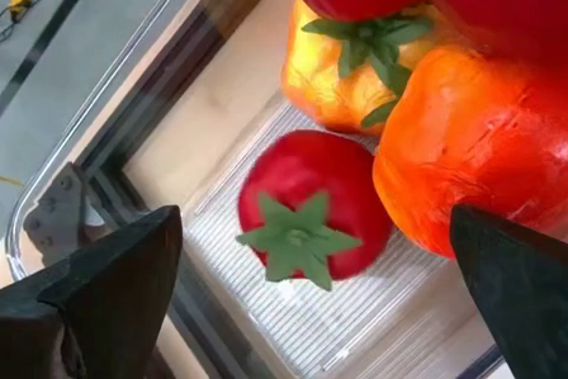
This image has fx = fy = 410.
Prompt: In this image, is the red tomato at x=313, y=164 less than 90 mm from the tips of the fingers?
a. Yes
b. No
Response: a

